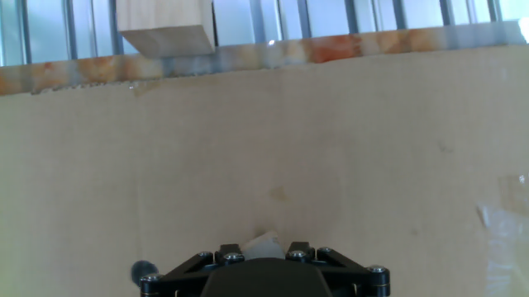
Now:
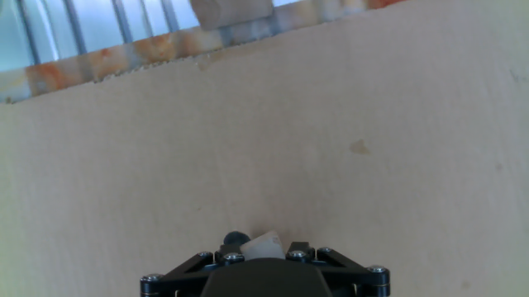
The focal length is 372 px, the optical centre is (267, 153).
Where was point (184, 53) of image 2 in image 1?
[123, 77]
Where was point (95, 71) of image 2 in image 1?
[35, 82]
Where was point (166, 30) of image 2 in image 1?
[111, 53]
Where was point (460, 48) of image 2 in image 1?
[391, 112]
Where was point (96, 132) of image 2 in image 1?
[24, 142]
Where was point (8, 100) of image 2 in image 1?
out of view
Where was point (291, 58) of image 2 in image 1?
[225, 97]
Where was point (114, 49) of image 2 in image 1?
[57, 64]
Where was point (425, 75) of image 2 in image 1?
[352, 134]
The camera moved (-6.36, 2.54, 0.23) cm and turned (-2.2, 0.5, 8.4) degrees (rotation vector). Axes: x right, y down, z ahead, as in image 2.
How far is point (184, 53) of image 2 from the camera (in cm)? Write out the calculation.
Same point in image 1: (123, 77)
Lens distortion: small
Without the rotation = (123, 77) rotated by (2.2, -0.5, -8.4) degrees = (107, 84)
Parallax in x = 107 - 184 = -77 px
Pixels from centre = 107 - 267 = -160 px
Depth = (focal length * move right - pixels from centre * move ahead) / parallax = (372 * (-6.36) - (-160) * 0.23) / (-77) = (-2365.92 - (-36.8)) / (-77) = -2329.12 / (-77) = 30.2 cm
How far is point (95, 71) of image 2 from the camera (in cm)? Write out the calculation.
Same point in image 1: (35, 82)
Lens distortion: small
Without the rotation = (35, 82) rotated by (2.2, -0.5, -8.4) degrees = (20, 102)
Parallax in x = 20 - 95 = -75 px
Pixels from centre = 20 - 267 = -247 px
Depth = (focal length * move right - pixels from centre * move ahead) / parallax = (372 * (-6.36) - (-247) * 0.23) / (-75) = (-2365.92 - (-56.81)) / (-75) = -2309.11 / (-75) = 30.8 cm
